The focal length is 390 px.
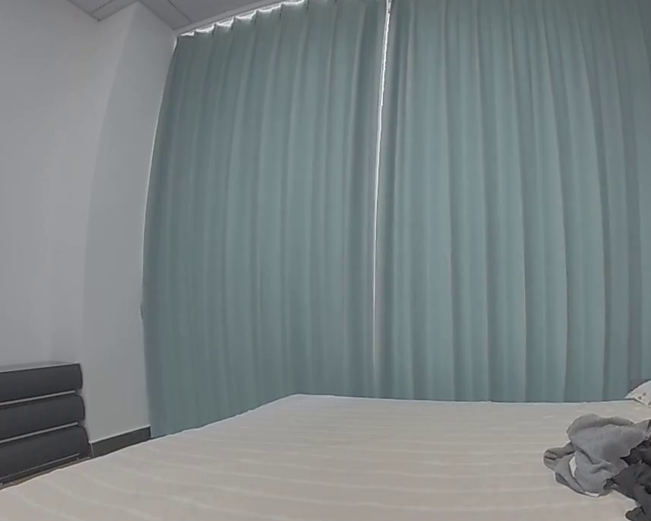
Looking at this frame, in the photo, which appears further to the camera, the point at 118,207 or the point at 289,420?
the point at 118,207

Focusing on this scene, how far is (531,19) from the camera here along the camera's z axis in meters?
1.98

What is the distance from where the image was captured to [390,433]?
41.51 inches

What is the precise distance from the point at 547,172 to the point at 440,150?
568mm

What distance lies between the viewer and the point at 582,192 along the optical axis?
67.76 inches

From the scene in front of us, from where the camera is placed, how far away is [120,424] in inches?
95.55

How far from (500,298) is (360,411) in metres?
0.93

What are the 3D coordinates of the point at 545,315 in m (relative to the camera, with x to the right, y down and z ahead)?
(1.055, 0.239, 1.702)

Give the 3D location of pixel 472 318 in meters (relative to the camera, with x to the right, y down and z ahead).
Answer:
(0.720, 0.274, 1.844)

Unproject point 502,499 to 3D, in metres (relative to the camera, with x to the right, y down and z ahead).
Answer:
(0.291, 0.413, 0.551)

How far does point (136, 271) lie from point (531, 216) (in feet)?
8.10

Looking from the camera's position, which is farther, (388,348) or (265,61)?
(265,61)

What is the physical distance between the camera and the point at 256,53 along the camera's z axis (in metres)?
2.67

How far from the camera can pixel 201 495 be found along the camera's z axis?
0.67 meters

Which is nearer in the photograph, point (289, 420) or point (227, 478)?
point (227, 478)

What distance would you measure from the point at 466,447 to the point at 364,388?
1.17 metres

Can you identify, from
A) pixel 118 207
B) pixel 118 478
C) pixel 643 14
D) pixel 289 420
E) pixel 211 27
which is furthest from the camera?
pixel 211 27

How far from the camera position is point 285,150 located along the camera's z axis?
2423mm

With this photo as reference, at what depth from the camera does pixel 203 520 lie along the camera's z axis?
0.57 m

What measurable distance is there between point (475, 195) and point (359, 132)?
0.75m

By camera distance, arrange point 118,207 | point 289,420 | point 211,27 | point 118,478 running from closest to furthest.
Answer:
1. point 118,478
2. point 289,420
3. point 118,207
4. point 211,27

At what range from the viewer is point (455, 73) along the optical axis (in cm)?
209.0

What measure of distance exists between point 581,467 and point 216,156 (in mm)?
2607
